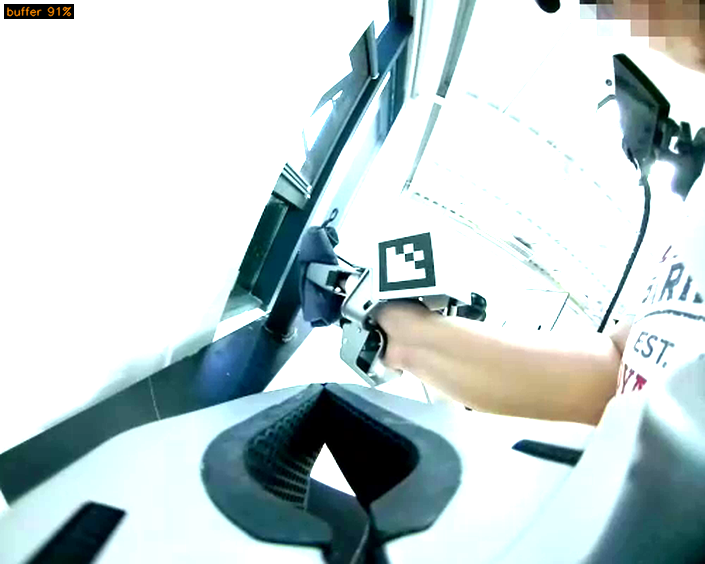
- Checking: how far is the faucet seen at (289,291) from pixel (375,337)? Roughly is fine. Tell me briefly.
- Straight line: 0.2 meters.
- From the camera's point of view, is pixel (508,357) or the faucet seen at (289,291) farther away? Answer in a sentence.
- The faucet seen at (289,291) is further away.
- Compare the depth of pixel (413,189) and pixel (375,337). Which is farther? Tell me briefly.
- Farther: pixel (413,189)
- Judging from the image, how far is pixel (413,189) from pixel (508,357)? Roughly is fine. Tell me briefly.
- About 5.0 meters.
